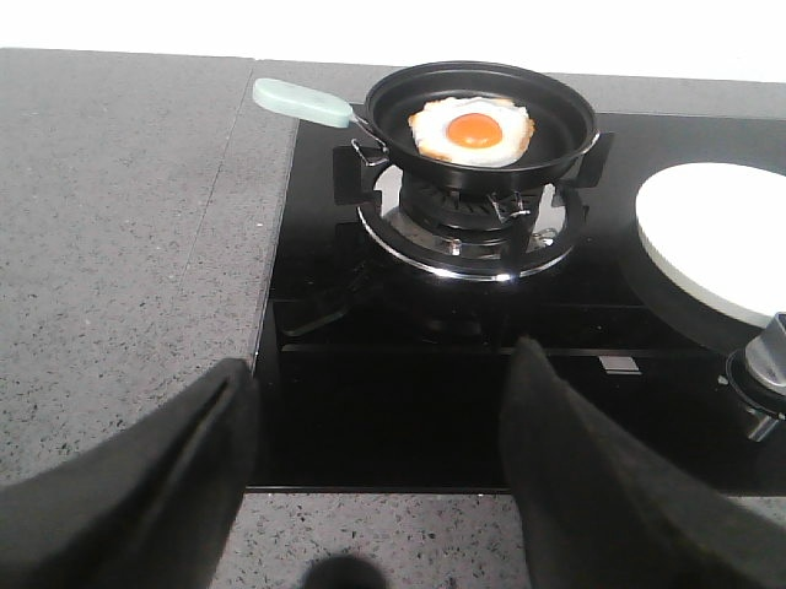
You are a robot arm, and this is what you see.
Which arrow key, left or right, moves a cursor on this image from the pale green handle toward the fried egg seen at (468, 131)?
right
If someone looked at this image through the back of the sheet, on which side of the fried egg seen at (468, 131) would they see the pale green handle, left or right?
right
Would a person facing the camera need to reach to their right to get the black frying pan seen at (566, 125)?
no
